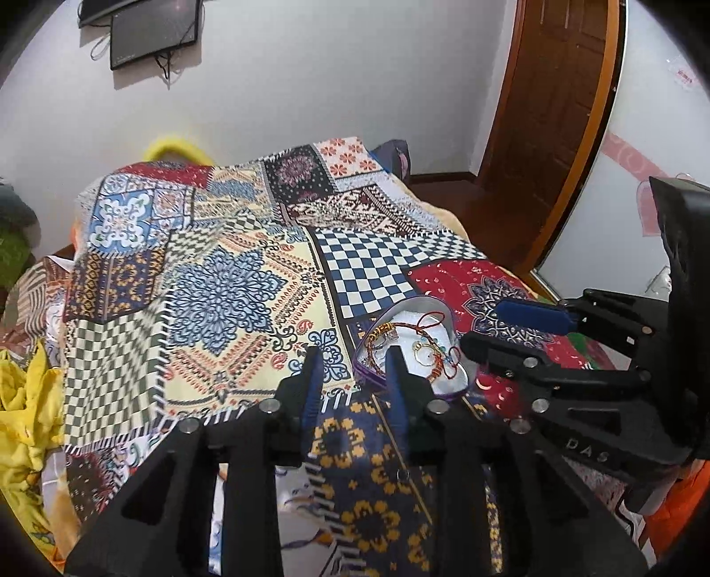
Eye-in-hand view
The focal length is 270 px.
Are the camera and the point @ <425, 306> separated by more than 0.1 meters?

yes

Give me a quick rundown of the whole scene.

A bedroom seen from behind a black gripper, with a large surface covered in a patchwork of checks, florals and medallion prints. A small open container with beaded or corded bands sits on the cloth near the jaws. Behind it are a pale wall with a dark screen mounted up high, a brown door on the right and yellow fabric on the left.

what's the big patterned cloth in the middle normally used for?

covering a bed

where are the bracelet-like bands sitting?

in the small open container

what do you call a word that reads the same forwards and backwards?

It's called a palindrome.

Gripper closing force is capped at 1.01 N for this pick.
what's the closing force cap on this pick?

1.01 N

